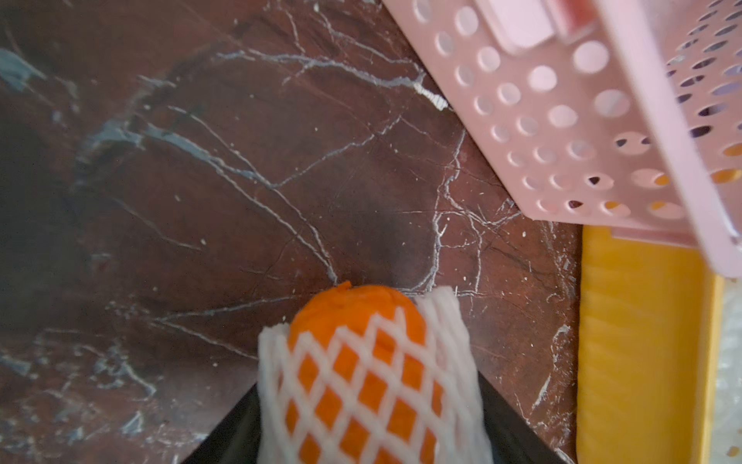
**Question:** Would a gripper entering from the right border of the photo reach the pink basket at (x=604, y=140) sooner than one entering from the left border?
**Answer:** Yes.

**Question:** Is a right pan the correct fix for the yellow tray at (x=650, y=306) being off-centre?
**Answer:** Yes.

